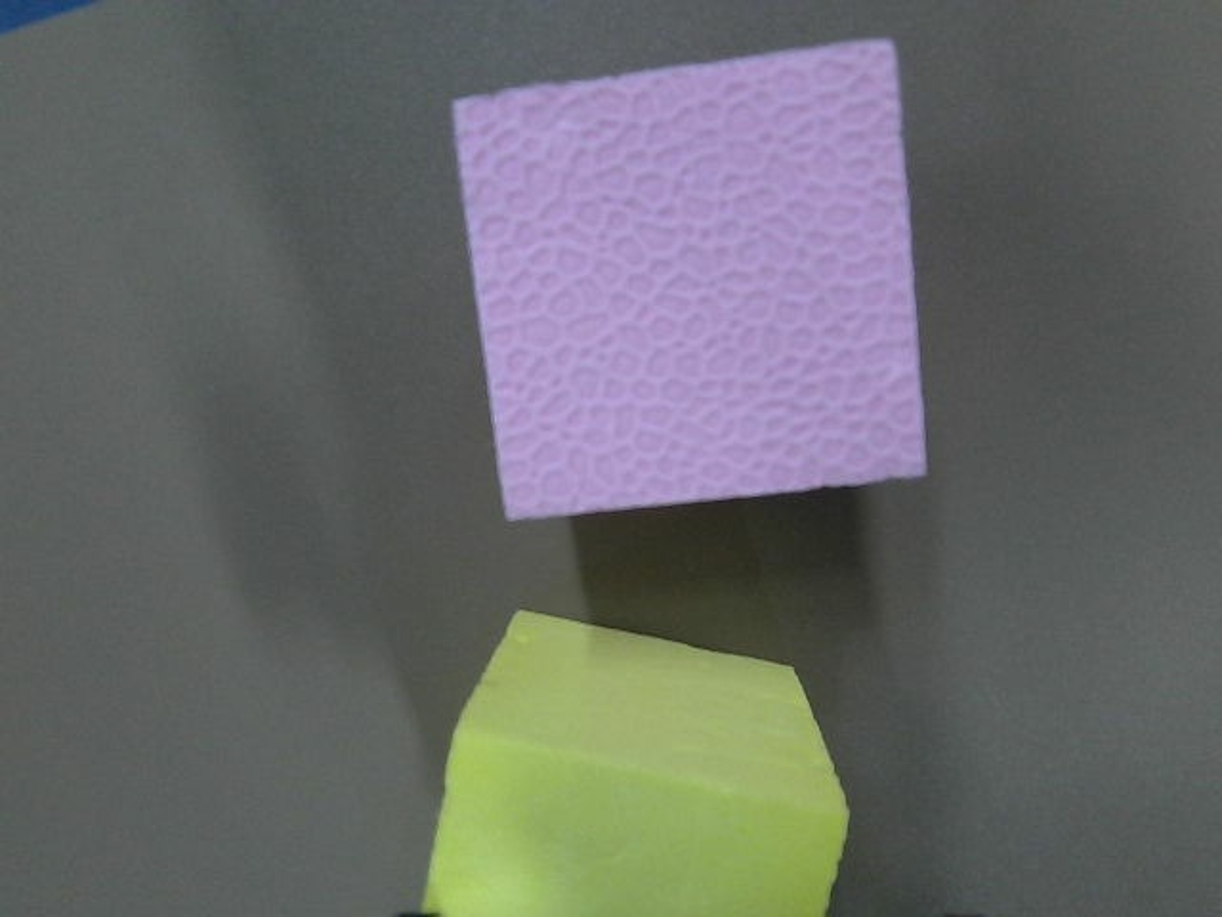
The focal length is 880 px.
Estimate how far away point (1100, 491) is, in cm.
18.7
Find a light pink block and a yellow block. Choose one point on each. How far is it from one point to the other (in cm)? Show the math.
Light pink block: at (695, 277), depth ≈ 12.4 cm
Yellow block: at (631, 793), depth ≈ 13.5 cm
Offset across the image ≈ 7.7 cm
Depth offset = 13.5 - 12.4 = 1.1 cm
Straight-line distance = √(offset across the image² + depth offset²) = √(7.7² + 1.1²) = 7.8 cm
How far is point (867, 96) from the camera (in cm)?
12.0
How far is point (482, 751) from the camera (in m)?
0.136
